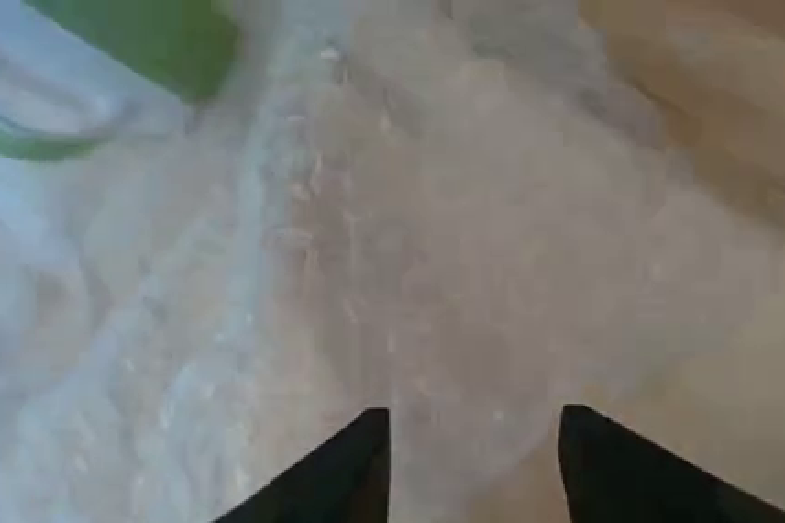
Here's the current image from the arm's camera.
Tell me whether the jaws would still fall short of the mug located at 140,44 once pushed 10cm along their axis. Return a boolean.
True
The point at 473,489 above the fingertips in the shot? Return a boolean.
False.
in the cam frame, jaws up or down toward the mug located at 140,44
Needs to go up.
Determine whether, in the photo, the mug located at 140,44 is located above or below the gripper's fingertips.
In the photo, the mug located at 140,44 is above the gripper's fingertips.
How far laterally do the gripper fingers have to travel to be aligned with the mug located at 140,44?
It's 11.8cm to the left.
